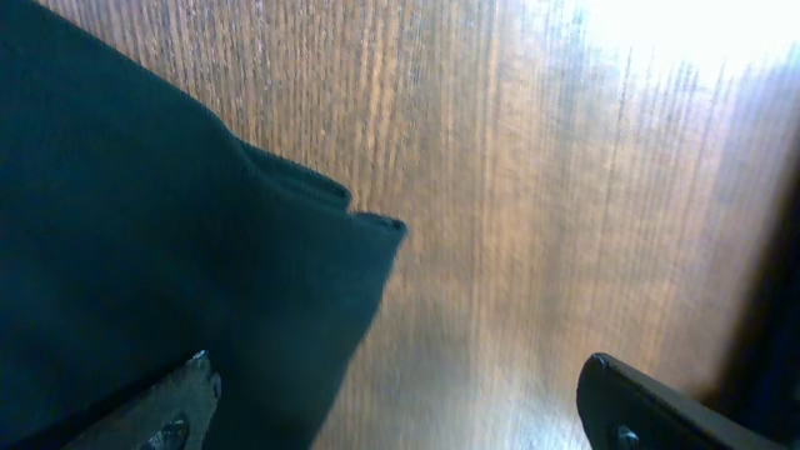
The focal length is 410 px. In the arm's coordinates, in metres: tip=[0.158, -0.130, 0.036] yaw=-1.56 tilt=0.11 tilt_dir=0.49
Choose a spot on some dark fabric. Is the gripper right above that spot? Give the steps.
Dark fabric: at (188, 248)
Where the gripper would land: (404, 280)
Gap right in the image ≈ -0.075 m
Gap up in the image ≈ 0.011 m
Image right, in the arm's axes = (cos(yaw), sin(yaw)) = (cos(-1.56), sin(-1.56)) = (0.011, -1.000)
Image up, in the arm's axes = (-sin(yaw), cos(yaw)) = (1.000, 0.011)
Move = gap right × image right + gap up × image up = -0.075 × (0.011, -1.000) + 0.011 × (1.000, 0.011) = (0.010, 0.075) m
Target = tip + move = (0.158, -0.130) + (0.010, 0.075) = (0.168, -0.055) m
Distance to move = √(0.010² + 0.075²) = 0.076 m
Lined up (within 0.02 m)? 0.076 ≥ 0.02, so no
